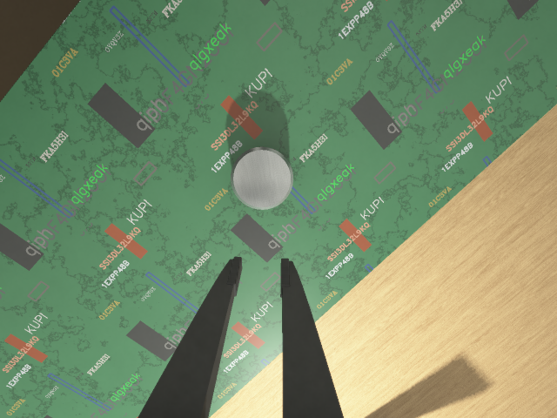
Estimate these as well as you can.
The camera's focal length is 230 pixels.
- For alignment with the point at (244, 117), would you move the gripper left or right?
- Confirmed: left.
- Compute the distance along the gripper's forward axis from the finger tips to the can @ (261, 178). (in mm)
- About 174 mm, forward only.
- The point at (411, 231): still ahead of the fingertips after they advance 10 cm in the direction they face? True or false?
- True
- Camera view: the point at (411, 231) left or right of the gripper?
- Right!
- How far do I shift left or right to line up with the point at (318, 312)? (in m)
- Around 0.080 m to the right.
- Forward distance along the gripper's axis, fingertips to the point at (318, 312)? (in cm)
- The point at (318, 312) is 15.7 cm ahead.
